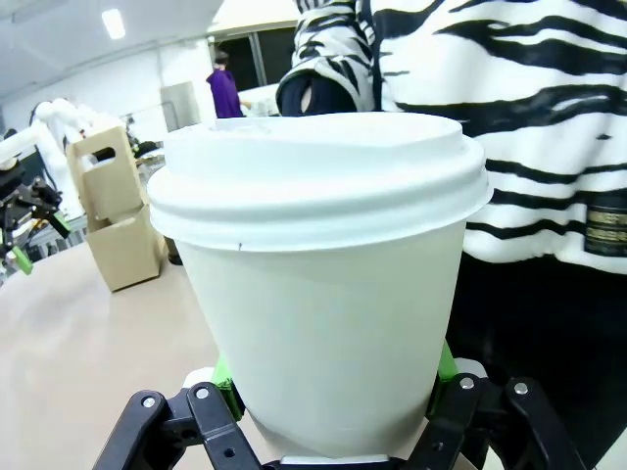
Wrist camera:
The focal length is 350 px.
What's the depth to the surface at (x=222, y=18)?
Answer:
The camera is 499 cm from the surface at (x=222, y=18).
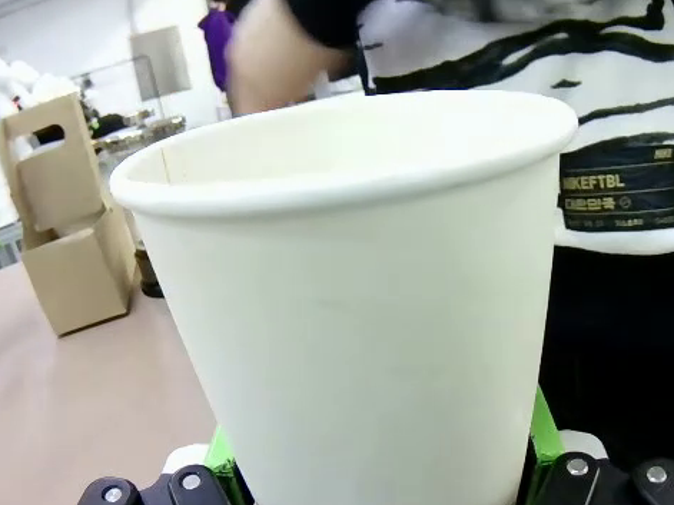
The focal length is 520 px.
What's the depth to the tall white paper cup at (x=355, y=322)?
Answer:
The camera is 7 cm from the tall white paper cup at (x=355, y=322).
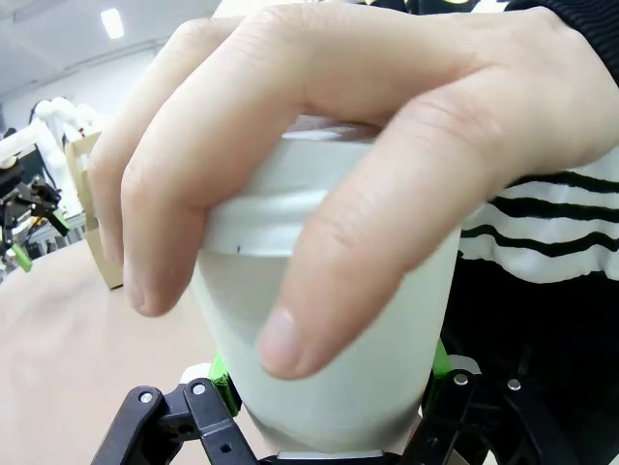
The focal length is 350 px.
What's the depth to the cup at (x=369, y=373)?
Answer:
The camera is 8 cm from the cup at (x=369, y=373).
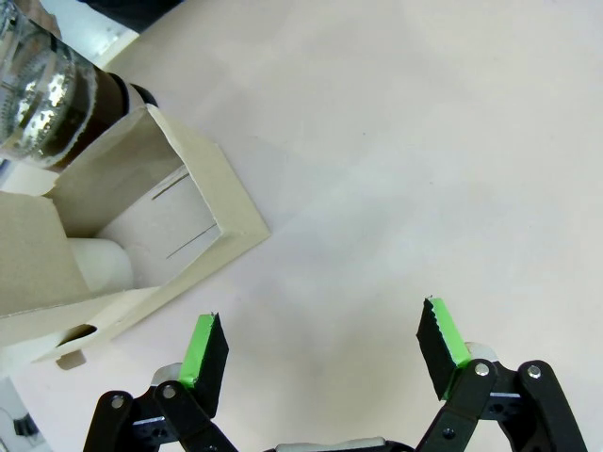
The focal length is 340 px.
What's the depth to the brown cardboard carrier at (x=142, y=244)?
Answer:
The camera is 26 cm from the brown cardboard carrier at (x=142, y=244).
